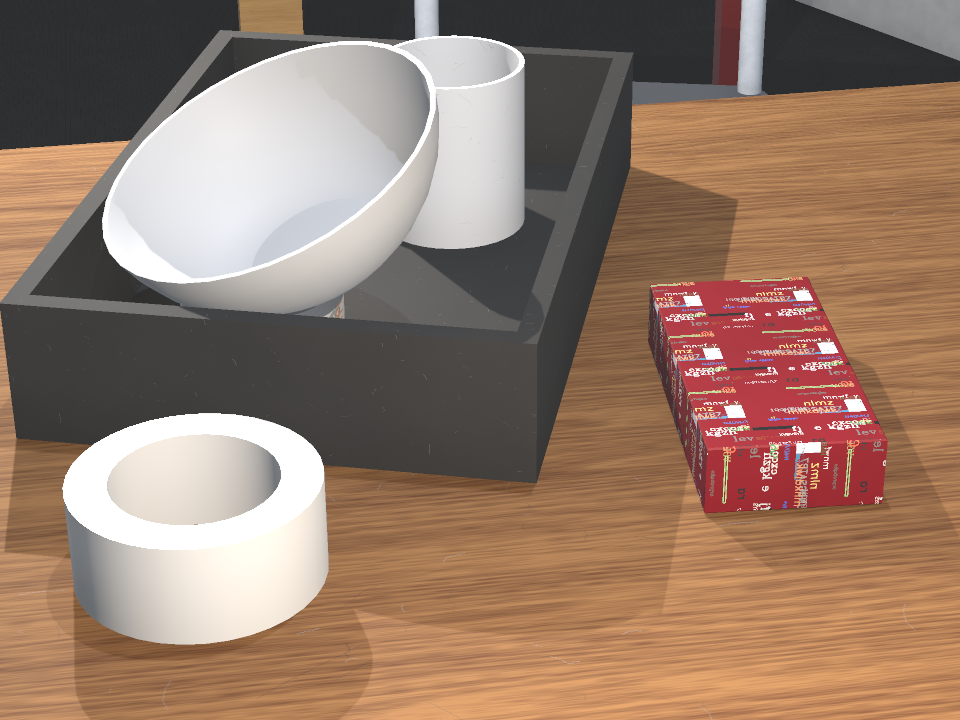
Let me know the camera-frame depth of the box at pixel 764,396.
105.3 centimeters or so.
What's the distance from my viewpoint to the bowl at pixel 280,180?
That's 118.9 centimeters.
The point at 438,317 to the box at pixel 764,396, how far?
Estimated: 21.8 centimeters.
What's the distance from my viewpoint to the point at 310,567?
Somewhere near 96.2 centimeters.
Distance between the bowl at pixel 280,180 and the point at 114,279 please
About 10.4 centimeters apart.
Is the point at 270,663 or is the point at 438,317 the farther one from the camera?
The point at 438,317 sits farther back.
